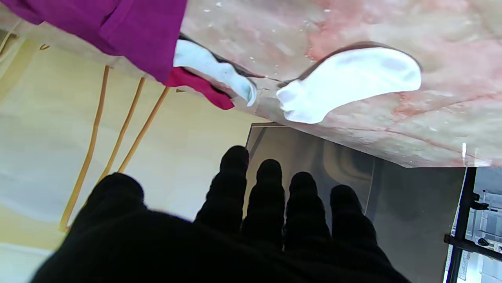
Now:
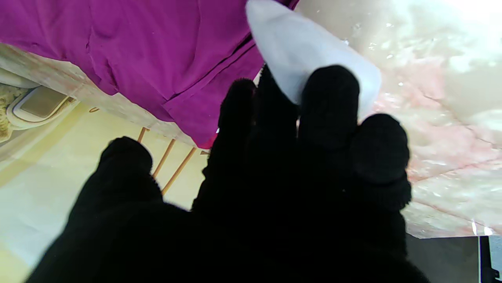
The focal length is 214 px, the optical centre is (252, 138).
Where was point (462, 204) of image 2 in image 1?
[460, 138]
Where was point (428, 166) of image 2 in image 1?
[429, 98]
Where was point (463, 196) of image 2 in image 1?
[464, 131]
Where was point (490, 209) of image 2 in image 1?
[492, 143]
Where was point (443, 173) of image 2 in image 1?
[447, 105]
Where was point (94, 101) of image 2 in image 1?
[39, 36]
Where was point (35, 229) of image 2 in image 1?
[15, 181]
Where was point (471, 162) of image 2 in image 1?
[486, 93]
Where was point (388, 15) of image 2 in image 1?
out of view
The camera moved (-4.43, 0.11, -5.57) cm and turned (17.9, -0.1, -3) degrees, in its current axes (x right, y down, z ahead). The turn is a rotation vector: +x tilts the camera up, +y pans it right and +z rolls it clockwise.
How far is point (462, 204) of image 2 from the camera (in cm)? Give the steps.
Same point in image 1: (460, 138)
Lens distortion: small
Corrected for the turn = (460, 138) rotated by (-17.9, 0.1, 3) degrees = (471, 219)
Disparity in y = 219 - 204 = 15 px
Pixels from centre = 219 - 138 = 81 px
Depth = (focal length * move down - pixels from centre * move ahead) / disparity = (214 * 0.11 - 81 * (-5.57)) / 15 = (23.54 - (-451.17)) / 15 = 474.71 / 15 = 31.6 cm
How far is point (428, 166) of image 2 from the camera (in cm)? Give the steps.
Same point in image 1: (429, 98)
Lens distortion: small
Corrected for the turn = (429, 98) rotated by (-17.9, 0.1, 3) degrees = (429, 175)
Disparity in y = 175 - 166 = 9 px, too small to triangulate
Estimated depth ~ 26.6 cm
